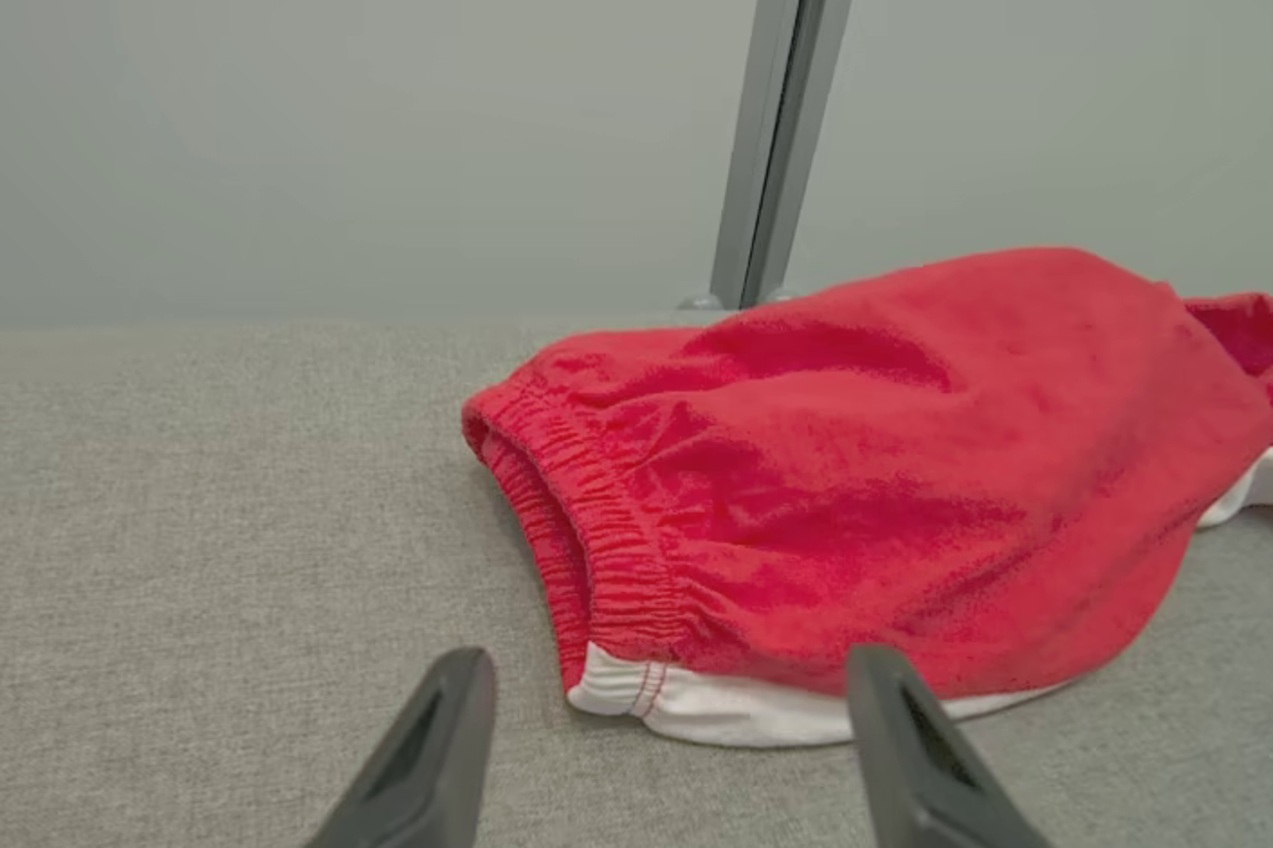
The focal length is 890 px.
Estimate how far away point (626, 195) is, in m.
0.612
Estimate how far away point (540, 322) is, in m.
0.376
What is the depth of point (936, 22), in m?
0.601
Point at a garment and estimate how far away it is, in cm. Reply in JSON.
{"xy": [913, 464], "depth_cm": 20.3}
